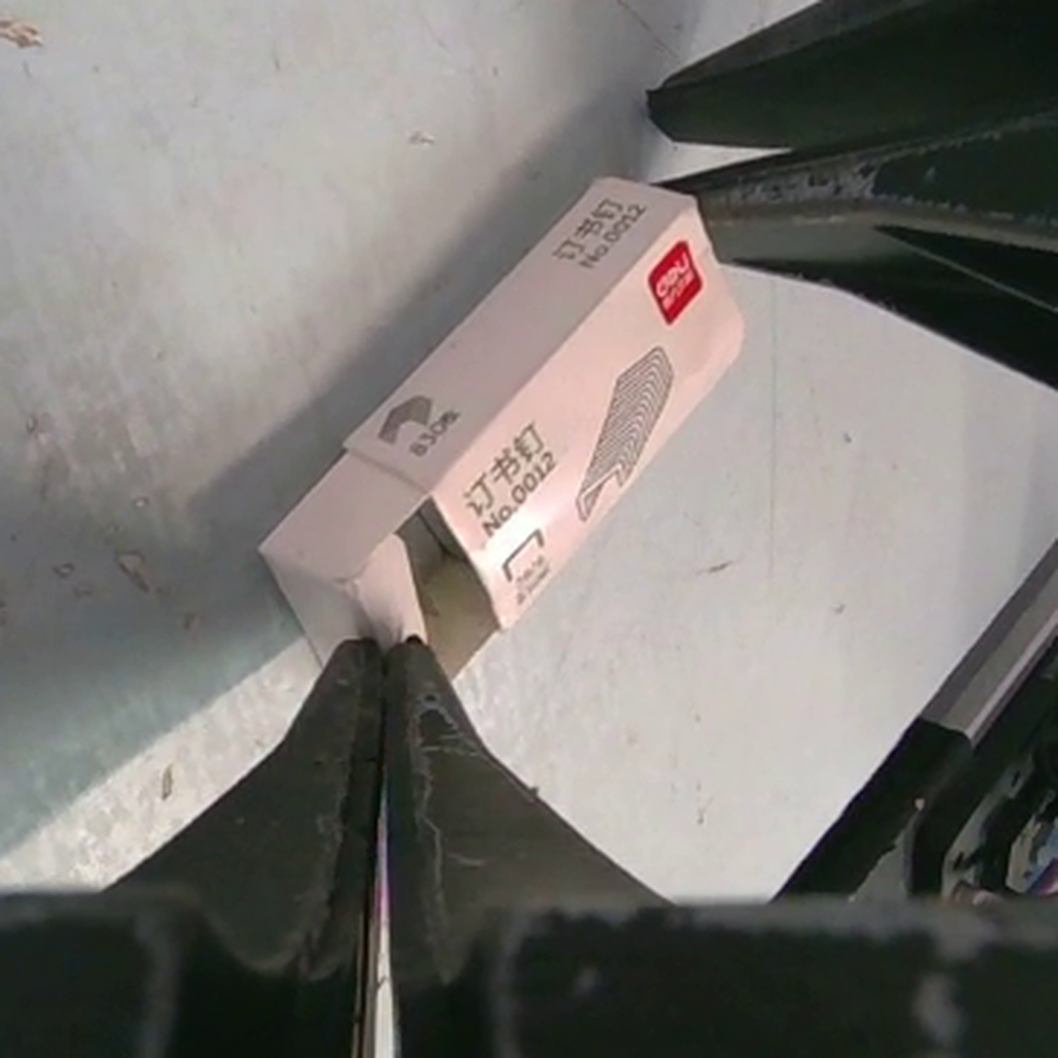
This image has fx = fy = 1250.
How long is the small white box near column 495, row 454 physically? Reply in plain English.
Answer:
Lengthwise, the small white box near column 495, row 454 comes in at around 71mm.
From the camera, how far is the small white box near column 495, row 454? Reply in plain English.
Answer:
From where the picture was taken, the small white box near column 495, row 454 is about 147mm away.
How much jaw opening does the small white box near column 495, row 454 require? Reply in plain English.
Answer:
The small white box near column 495, row 454 is roughly 30mm across.
